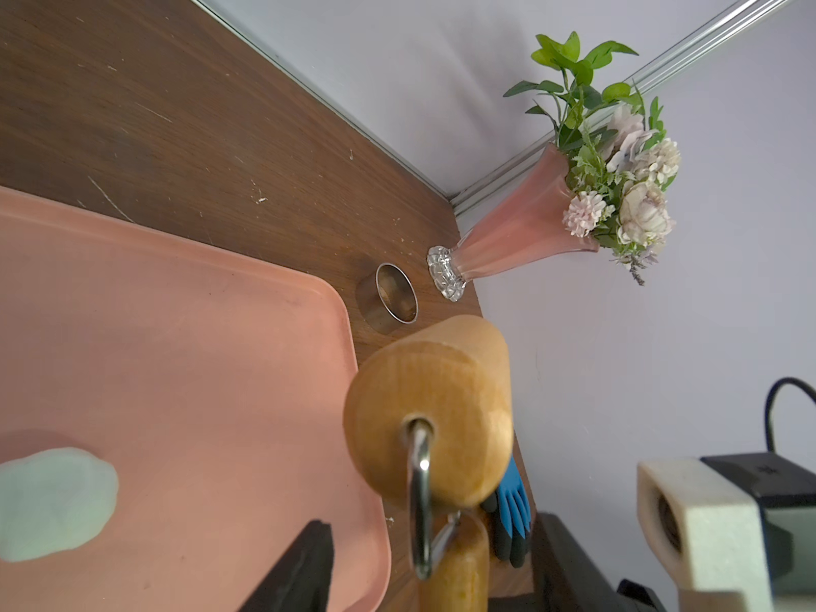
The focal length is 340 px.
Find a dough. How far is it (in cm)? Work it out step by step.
Pixel: (39, 504)
Edges: (27, 457), (51, 553)
Apparent span = √((51 - 27)² + (553 - 457)²) = 99 px
Physical span ≈ 4.2 cm
Distance from the camera = focal length × physical span / apparent span = 340 × 4.2 / 99 = 14.4 cm
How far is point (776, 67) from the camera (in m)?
0.473
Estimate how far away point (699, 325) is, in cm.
50.1
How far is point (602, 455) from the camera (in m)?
0.558
